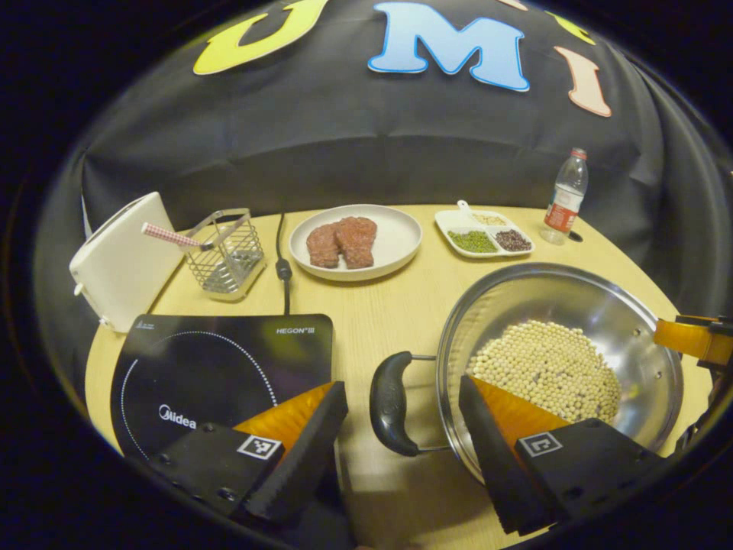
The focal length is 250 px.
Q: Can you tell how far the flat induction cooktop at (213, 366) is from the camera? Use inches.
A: 7.0 inches
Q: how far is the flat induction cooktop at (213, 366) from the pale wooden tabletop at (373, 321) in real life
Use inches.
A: 7.3 inches
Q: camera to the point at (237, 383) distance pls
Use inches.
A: 6.5 inches
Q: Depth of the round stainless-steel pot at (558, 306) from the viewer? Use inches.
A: 8.4 inches
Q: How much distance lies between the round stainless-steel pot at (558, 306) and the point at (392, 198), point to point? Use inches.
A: 16.6 inches
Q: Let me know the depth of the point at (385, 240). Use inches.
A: 16.3 inches
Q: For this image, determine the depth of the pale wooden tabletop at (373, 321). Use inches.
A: 11.0 inches
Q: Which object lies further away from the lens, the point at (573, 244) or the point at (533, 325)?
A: the point at (573, 244)
